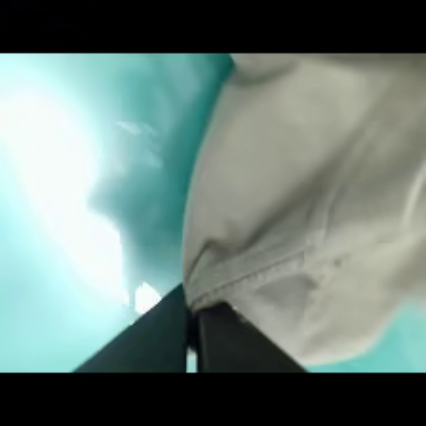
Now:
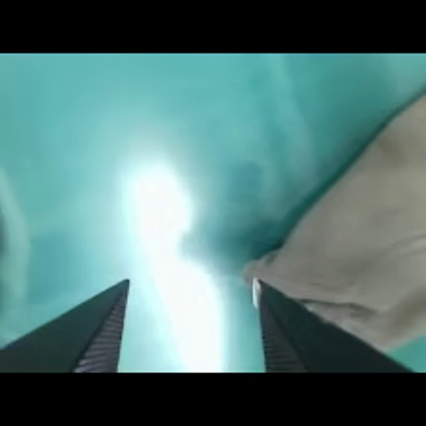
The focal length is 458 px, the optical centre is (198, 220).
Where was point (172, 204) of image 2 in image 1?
out of view
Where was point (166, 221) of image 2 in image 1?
out of view
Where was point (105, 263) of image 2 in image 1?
out of view
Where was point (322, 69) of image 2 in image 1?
out of view
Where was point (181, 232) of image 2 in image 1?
out of view
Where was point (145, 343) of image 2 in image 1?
out of view
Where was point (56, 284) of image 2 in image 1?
out of view
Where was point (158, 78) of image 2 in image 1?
out of view
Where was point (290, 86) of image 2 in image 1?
out of view
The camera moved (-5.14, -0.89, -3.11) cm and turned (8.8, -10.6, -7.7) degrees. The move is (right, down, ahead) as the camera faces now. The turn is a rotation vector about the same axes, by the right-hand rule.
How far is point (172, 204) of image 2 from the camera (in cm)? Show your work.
In image 1: out of view, so can't triangulate
Depth: about 28.4 cm
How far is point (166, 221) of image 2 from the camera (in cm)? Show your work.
In image 1: out of view, so can't triangulate
Depth: about 28.5 cm
